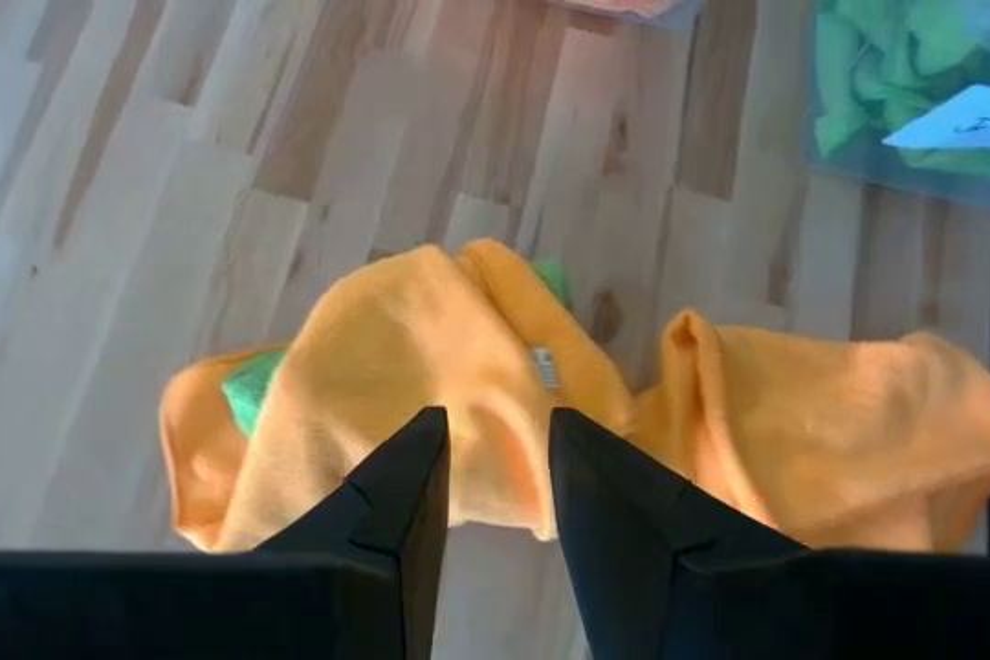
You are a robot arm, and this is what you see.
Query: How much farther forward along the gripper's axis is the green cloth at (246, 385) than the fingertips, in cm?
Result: approx. 19.5 cm
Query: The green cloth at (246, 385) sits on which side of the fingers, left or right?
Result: left
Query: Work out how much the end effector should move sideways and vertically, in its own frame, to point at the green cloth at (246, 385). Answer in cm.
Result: left by 12.1 cm / down by 7.9 cm
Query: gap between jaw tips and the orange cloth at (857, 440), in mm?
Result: approx. 315 mm
